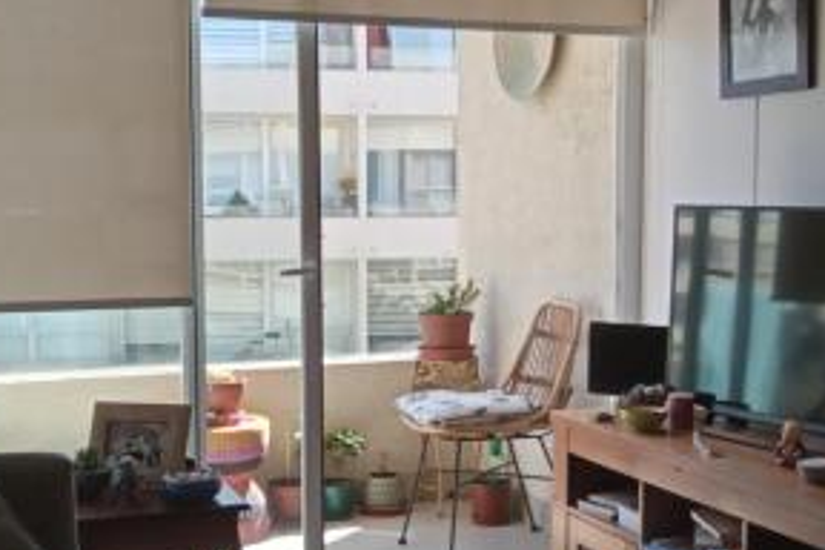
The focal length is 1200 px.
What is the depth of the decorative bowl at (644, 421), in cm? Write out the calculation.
Endpoints: (617, 418), (664, 420)
Actual span ~ 12.5 cm
Span in the image = sqrt((664 - 617)**2 + (420 - 418)**2) = 47 px
Distance from the camera = focal length * actual span / span in the image = 1200 * 12.5 / 47 = 319.1 cm
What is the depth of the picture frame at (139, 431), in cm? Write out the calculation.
Endpoints: (89, 430), (189, 436)
Actual span ~ 26.1 cm
Span in the image = sqrt((189 - 89)**2 + (436 - 430)**2) = 100 px
Distance from the camera = focal length * actual span / span in the image = 1200 * 26.1 / 100 = 313.2 cm
